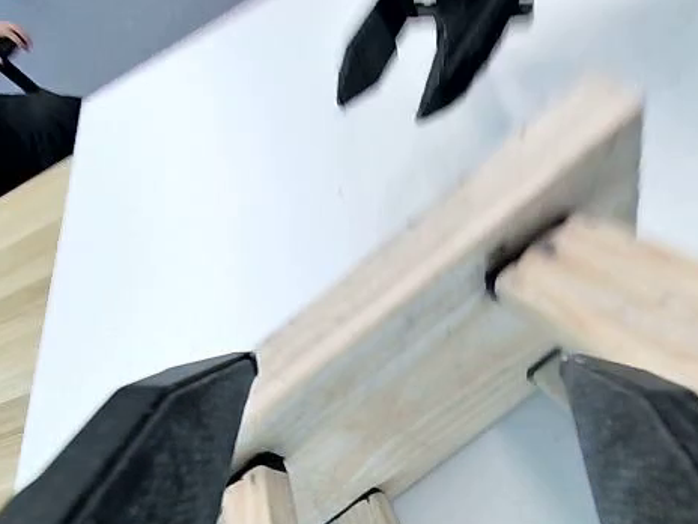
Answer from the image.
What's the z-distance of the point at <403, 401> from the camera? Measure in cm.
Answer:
Maybe 18.7 cm.
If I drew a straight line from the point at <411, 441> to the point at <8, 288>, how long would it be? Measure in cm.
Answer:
Approximately 54.3 cm.
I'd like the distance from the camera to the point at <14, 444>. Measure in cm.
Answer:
I'd say 43.8 cm.
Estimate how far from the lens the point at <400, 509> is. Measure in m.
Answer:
Estimated at 0.244 m.
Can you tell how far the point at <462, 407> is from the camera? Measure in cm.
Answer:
21.7 cm, roughly.
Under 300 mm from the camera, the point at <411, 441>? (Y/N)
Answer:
Y.
